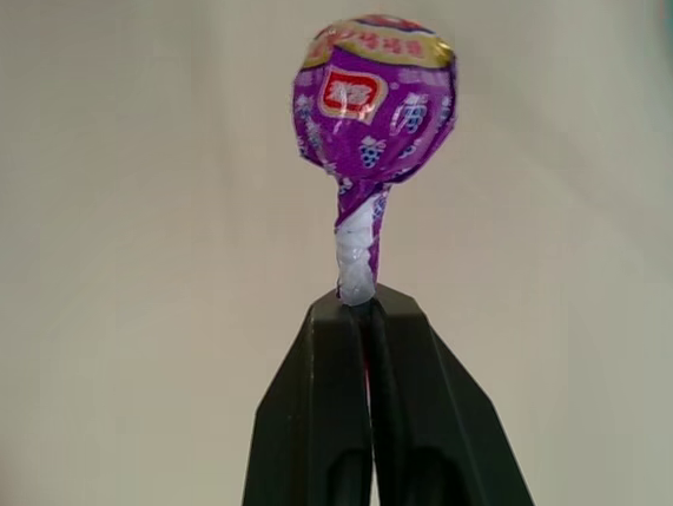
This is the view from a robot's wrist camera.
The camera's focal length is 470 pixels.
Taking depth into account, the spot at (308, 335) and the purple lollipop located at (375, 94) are 1.6 inches apart.
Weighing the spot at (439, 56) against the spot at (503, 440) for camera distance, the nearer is the spot at (503, 440).
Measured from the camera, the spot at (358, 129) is 3.1 inches away.
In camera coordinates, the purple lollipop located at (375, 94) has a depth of 3.1 inches.
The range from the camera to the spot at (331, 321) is 3.0 inches.
